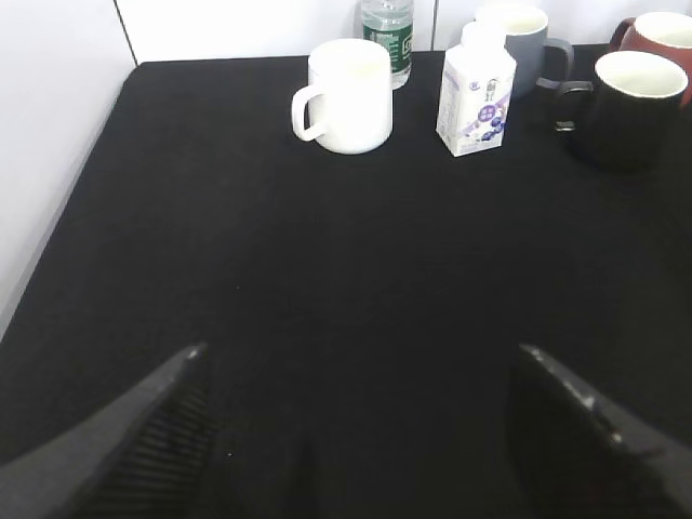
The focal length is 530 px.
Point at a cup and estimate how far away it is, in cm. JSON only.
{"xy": [347, 94], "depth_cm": 50.3}
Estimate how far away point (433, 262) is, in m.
0.447
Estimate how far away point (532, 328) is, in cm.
40.0
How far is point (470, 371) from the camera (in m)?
0.377
